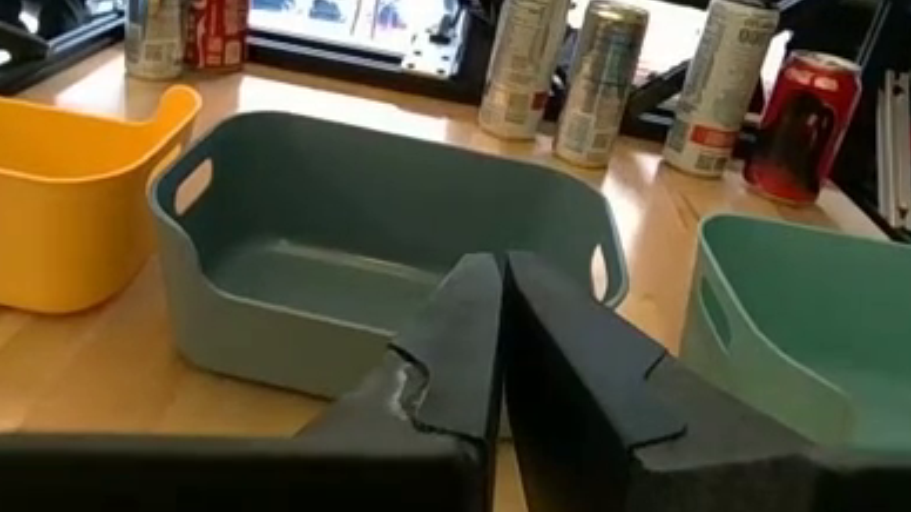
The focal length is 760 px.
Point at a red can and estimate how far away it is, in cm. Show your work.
Position in the image: (815, 92)
Edge pixels: (775, 197), (831, 58)
Apparent size = sqrt((831 - 775)^2 + (197 - 58)^2) = 150 px
Physical size ≈ 12.9 cm
Distance = focal length * physical size / apparent size = 760 * 12.9 / 150 = 65.4 cm
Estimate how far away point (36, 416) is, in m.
0.298
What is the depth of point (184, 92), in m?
0.440
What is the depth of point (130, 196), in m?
0.348
